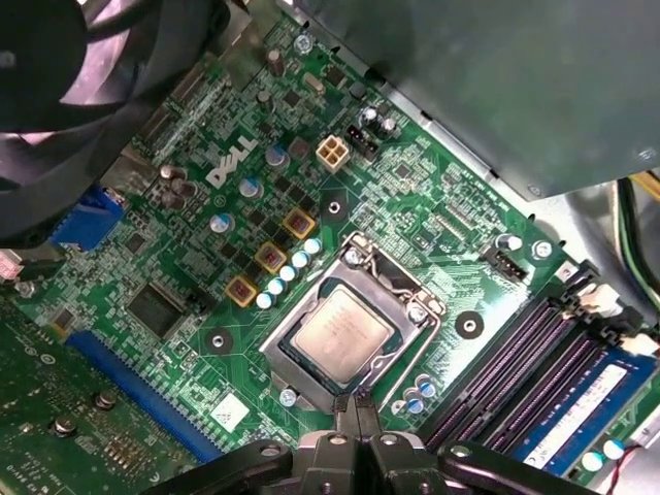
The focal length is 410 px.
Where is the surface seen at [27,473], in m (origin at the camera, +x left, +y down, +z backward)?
(0.082, 0.060, -0.109)

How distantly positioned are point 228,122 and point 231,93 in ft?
0.04

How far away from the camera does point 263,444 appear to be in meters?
0.10

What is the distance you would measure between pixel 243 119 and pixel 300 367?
0.355 feet

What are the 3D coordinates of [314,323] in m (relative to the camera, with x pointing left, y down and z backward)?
(0.007, 0.029, -0.167)

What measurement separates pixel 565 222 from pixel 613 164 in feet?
0.22

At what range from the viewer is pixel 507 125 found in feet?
0.46

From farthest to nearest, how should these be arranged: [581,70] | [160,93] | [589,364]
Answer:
1. [589,364]
2. [160,93]
3. [581,70]

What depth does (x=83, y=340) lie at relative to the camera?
167 mm

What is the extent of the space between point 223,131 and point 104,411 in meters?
0.12

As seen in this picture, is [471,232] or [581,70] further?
[471,232]

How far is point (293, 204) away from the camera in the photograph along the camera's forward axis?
0.17 m

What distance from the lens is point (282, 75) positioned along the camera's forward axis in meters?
0.17

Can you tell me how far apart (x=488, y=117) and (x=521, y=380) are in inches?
4.13

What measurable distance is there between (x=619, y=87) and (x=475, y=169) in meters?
0.08

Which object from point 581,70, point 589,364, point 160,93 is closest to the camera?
point 581,70

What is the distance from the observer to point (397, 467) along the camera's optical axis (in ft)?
0.31

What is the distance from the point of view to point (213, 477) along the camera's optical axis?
0.09 meters

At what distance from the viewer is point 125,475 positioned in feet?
0.43

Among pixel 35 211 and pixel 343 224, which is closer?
pixel 35 211

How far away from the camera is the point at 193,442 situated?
0.543ft

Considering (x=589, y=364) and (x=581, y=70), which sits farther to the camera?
(x=589, y=364)

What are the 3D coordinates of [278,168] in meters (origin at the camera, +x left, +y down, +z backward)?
(0.021, -0.035, -0.171)
